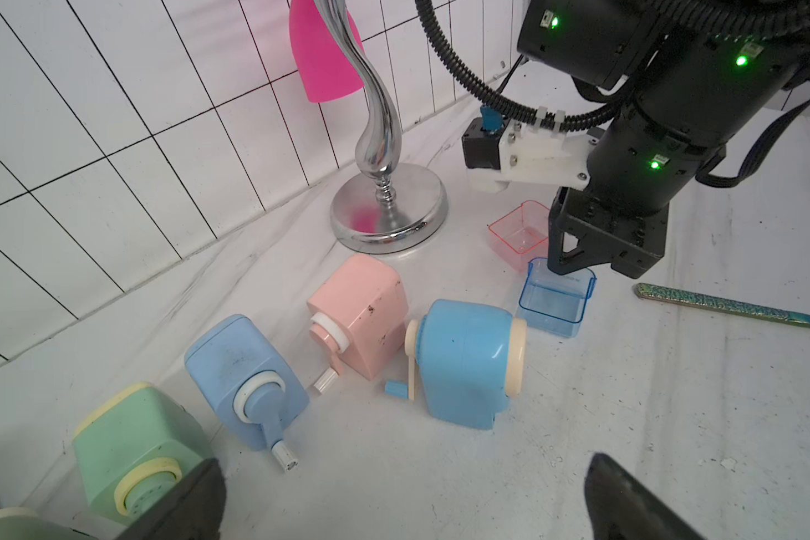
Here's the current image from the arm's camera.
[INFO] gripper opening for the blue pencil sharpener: 7.7 centimeters
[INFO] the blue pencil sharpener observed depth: 22.8 centimeters
